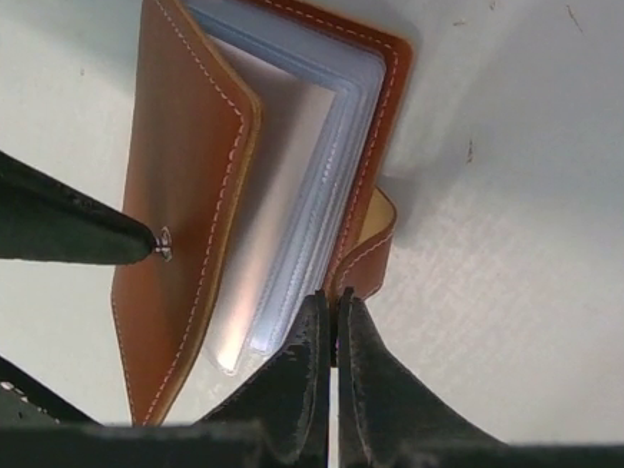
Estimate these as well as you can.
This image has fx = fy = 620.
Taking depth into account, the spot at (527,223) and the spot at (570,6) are 5.7 cm apart.
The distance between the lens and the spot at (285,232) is 16.5 cm.
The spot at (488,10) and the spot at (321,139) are 5.1 cm apart.
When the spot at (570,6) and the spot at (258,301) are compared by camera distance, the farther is the spot at (258,301).
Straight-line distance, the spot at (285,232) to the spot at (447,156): 4.8 cm.
